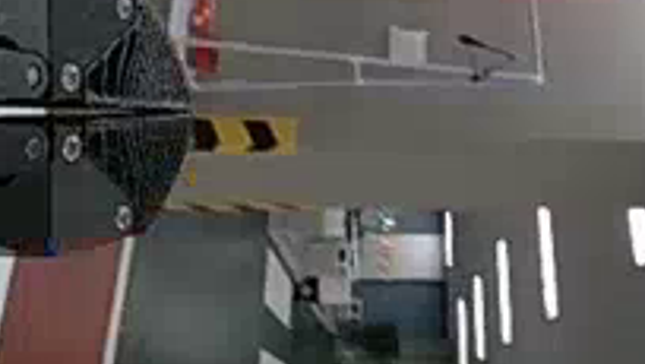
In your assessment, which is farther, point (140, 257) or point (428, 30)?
point (140, 257)

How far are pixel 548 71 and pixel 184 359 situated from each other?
2.776 meters

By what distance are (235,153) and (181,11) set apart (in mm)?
504

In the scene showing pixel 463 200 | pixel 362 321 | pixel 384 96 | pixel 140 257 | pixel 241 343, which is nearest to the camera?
pixel 384 96

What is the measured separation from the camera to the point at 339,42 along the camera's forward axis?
2.350m

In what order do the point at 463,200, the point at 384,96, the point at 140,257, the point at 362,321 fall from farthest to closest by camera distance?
the point at 362,321 > the point at 140,257 > the point at 463,200 > the point at 384,96

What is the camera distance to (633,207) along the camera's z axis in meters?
2.772

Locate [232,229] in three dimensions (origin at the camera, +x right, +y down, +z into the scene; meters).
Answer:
(-0.636, 0.334, 5.230)

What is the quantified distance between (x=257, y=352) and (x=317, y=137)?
4.420 m

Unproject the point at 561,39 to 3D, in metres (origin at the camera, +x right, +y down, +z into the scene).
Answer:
(0.834, -0.495, 2.281)

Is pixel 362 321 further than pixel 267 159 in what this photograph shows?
Yes

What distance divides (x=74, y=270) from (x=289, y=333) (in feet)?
18.941

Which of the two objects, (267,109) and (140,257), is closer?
(267,109)

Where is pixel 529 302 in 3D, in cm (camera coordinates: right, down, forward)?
(219.0, 126.9, 717.7)

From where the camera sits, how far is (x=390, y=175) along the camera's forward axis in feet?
8.279

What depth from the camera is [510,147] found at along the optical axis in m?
2.241

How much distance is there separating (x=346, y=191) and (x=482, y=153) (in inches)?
25.24

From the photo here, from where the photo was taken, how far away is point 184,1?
6.880ft

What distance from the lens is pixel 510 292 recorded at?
7.953 meters

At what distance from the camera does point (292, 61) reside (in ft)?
7.659

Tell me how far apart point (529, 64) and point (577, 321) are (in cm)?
384.7

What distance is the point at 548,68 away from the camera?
88.67 inches

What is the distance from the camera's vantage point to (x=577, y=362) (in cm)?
551.7
